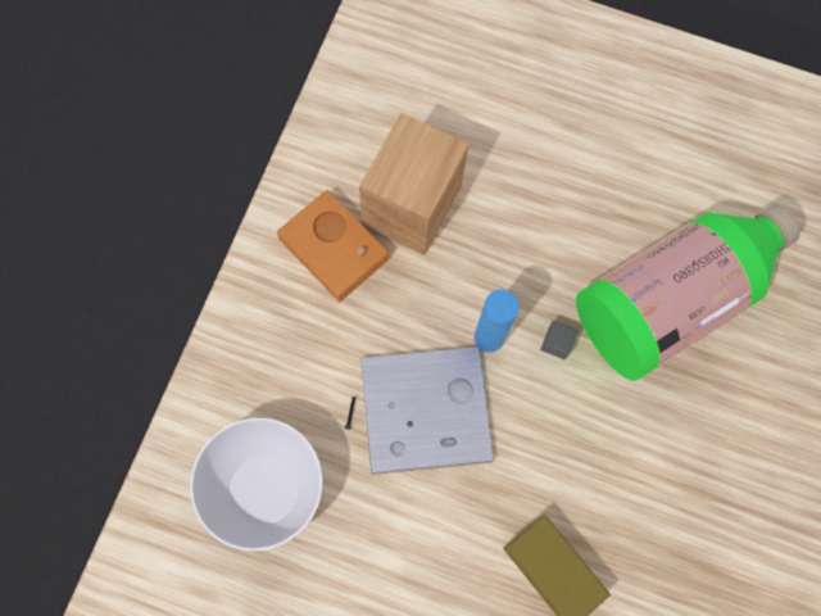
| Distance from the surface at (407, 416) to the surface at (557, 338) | 11.5 centimeters |
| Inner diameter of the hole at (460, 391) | 1.8 centimeters |
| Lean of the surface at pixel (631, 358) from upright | 1 degree |
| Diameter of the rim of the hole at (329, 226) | 2.4 centimeters |
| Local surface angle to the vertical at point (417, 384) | 90 degrees |
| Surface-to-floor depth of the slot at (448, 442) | 0.8 centimeters |
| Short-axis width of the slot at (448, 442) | 0.6 centimeters |
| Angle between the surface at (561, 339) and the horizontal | 0 degrees |
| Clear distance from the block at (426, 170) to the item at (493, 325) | 6.5 centimeters |
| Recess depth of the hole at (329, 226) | 0.4 centimeters |
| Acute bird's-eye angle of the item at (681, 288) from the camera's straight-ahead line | 53 degrees |
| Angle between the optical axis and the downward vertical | 17 degrees |
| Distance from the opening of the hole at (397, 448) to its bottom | 0.6 centimeters |
